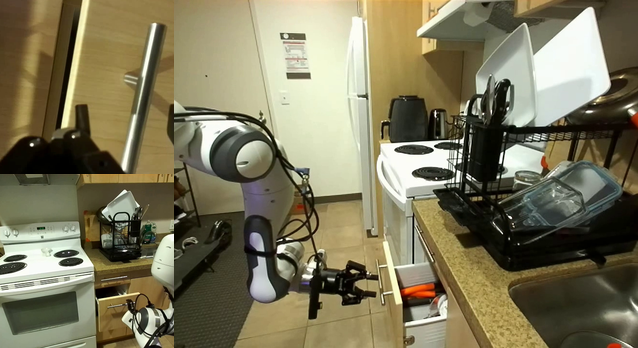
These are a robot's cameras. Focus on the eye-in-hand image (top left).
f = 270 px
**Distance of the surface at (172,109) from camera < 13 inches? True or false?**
true

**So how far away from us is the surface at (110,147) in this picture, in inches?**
8.4 inches

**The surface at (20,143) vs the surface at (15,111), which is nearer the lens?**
the surface at (20,143)

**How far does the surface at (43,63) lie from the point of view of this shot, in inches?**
13.4 inches

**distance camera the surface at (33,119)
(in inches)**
13.7 inches

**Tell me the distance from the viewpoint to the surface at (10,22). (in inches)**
12.7 inches

